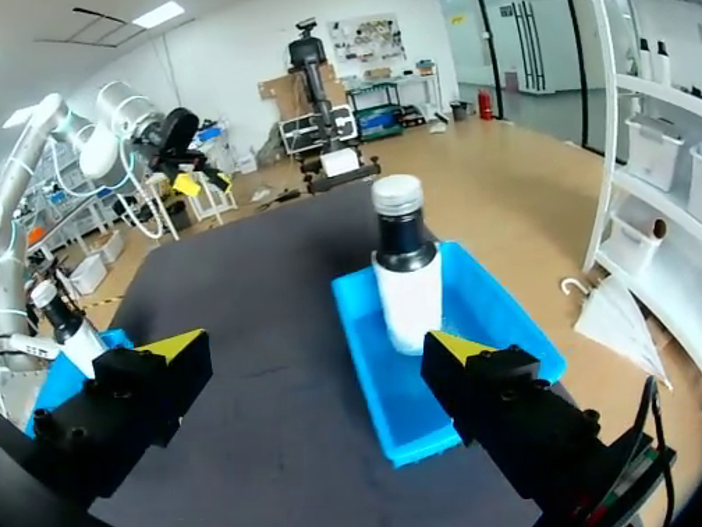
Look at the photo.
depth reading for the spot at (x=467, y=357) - 8.4 centimeters
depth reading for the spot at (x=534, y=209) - 178.8 centimeters
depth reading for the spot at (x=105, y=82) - 264.1 centimeters
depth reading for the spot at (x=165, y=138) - 38.4 centimeters
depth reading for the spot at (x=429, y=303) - 28.8 centimeters
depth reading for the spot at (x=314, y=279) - 48.8 centimeters
